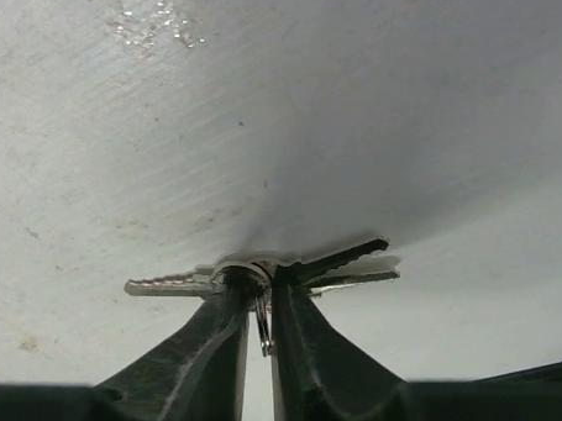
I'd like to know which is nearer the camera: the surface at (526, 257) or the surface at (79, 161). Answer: The surface at (79, 161) is closer to the camera.
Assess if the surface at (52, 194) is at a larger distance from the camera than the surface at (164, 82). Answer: yes
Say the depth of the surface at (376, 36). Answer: The surface at (376, 36) sits about 9.9cm away.
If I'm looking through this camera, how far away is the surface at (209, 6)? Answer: It's about 9.5cm away.
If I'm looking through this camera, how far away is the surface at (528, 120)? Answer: 11.2cm or so.
